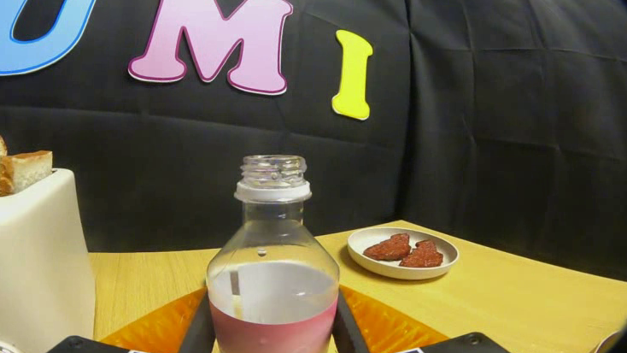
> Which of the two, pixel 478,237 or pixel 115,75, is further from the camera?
pixel 478,237
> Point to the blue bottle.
Not visible.
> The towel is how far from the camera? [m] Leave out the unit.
Not visible.
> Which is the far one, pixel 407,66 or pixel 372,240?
pixel 407,66
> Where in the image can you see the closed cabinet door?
Not in view.
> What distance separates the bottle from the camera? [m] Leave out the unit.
0.099
